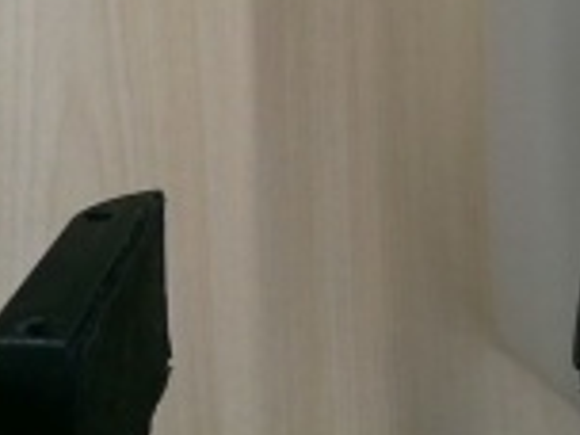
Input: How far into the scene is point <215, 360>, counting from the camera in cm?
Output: 24.0
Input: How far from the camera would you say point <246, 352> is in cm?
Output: 24.0
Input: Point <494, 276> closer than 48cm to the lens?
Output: yes
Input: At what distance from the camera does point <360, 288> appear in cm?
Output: 24.0
